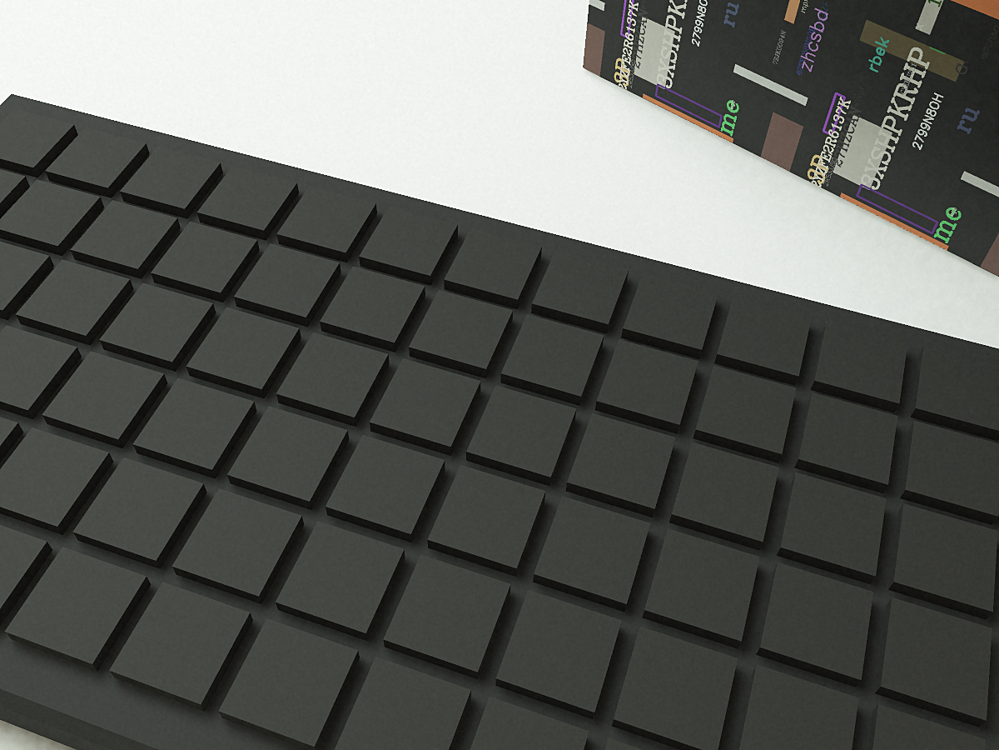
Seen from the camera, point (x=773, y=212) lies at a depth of 0.252 metres.
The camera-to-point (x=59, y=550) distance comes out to 0.177 metres.
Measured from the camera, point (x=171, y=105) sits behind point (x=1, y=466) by 0.085 metres.
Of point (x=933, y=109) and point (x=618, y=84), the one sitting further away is point (x=618, y=84).
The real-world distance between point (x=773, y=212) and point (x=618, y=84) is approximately 0.059 metres.
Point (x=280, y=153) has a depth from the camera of 0.261 metres.
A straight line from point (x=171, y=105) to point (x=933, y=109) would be 0.187 metres long.
